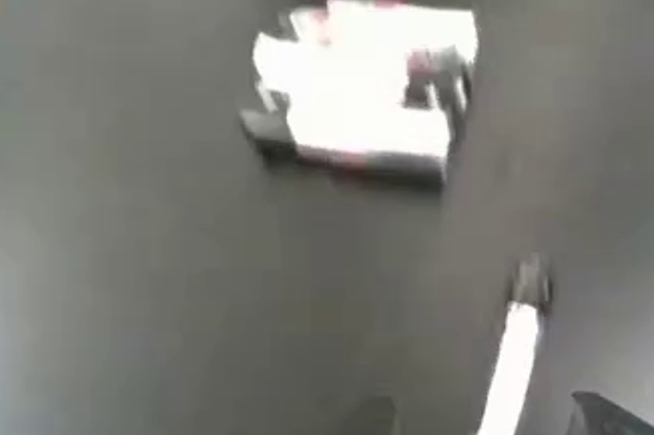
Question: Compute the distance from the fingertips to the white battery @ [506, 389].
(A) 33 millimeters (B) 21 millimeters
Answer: (A)

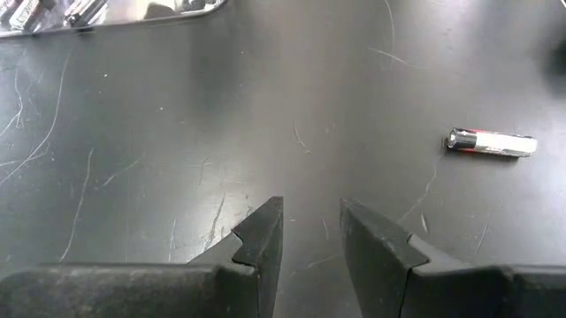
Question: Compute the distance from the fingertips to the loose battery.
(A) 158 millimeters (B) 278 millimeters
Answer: (A)

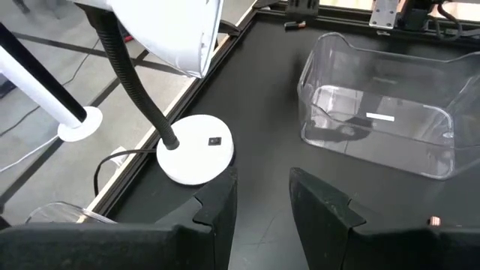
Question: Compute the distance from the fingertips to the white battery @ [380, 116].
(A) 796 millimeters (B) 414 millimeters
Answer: (B)

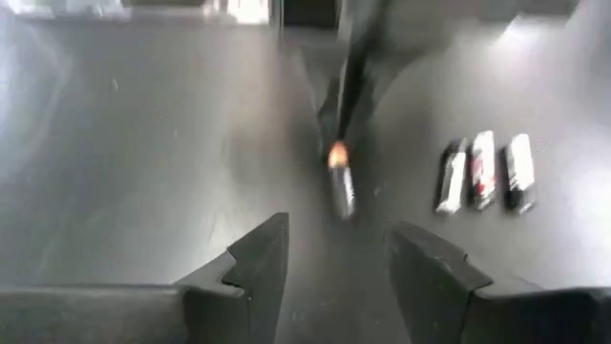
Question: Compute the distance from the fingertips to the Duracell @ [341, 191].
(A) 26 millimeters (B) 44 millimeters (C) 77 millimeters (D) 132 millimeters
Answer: (C)

